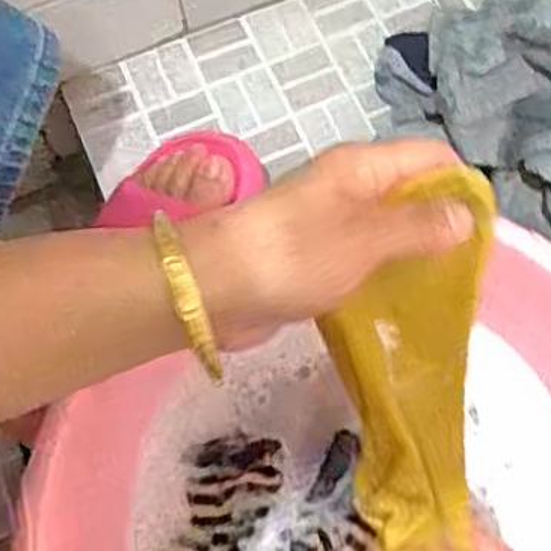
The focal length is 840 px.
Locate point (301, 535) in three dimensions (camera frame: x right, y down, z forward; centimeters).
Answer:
(1.7, 15.3, 54.2)

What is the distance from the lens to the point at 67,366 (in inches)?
12.58

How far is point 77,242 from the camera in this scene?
0.31 m

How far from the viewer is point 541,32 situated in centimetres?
44.5

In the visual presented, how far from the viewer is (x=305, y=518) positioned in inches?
21.47

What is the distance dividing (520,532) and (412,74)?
12.31 inches

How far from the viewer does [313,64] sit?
2.105 feet

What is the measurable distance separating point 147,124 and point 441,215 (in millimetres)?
384

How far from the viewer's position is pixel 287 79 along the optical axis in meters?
0.64

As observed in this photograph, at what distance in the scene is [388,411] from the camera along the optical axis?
1.184 feet

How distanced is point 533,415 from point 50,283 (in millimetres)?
354

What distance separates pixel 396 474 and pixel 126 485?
23.3 cm

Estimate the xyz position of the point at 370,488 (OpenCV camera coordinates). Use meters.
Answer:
(0.041, 0.088, 0.372)

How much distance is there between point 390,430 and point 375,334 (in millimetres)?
44

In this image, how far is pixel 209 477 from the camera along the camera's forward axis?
0.55 m

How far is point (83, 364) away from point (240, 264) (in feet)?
0.24

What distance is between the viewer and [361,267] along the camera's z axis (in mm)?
303

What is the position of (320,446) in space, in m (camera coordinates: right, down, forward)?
(0.030, 0.106, 0.562)
